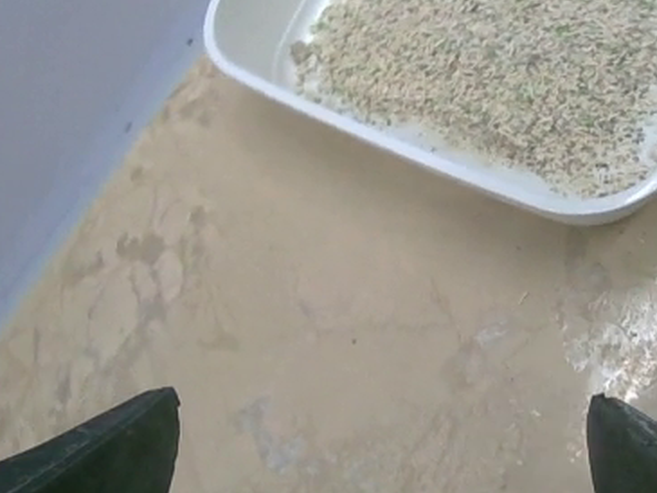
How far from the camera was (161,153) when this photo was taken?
607mm

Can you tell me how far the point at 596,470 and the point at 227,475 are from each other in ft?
1.248

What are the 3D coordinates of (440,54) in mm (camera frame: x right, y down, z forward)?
(81, -138, 510)

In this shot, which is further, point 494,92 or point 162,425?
point 494,92

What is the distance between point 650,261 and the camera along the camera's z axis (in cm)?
40.4

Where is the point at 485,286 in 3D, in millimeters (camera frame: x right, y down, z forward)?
(101, 26, 444)

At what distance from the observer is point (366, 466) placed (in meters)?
0.436

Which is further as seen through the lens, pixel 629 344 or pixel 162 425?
pixel 629 344

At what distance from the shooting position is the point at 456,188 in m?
0.478

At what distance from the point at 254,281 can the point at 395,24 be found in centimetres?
21.9

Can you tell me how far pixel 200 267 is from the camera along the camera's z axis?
547 millimetres

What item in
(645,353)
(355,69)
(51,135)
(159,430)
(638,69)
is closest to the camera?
(159,430)

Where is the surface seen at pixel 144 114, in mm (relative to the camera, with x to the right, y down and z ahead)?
(-155, -112, 633)

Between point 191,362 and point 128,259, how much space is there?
0.112 m

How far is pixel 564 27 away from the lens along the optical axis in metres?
0.473

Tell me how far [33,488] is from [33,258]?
0.574 meters

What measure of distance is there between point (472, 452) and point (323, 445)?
0.327 feet

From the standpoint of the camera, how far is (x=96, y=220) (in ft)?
2.009

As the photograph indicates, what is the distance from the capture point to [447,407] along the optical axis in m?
0.427

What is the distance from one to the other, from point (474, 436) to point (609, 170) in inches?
7.41

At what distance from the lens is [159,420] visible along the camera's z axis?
0.455 ft

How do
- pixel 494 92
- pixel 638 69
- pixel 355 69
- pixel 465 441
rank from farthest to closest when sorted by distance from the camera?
pixel 355 69, pixel 494 92, pixel 638 69, pixel 465 441

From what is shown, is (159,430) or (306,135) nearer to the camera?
(159,430)
